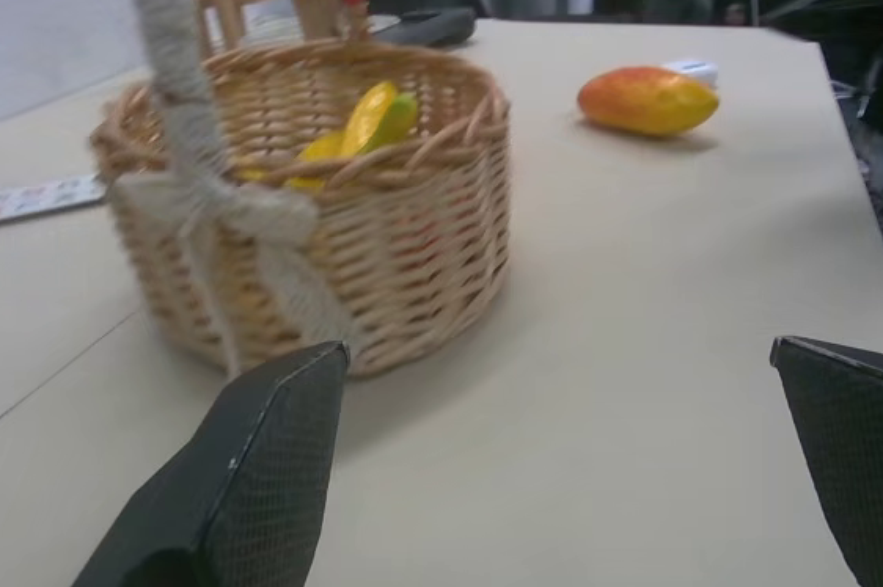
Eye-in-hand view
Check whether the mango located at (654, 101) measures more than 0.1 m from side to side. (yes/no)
no

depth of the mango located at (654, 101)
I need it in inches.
18.8 in

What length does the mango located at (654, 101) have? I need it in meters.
0.113 m

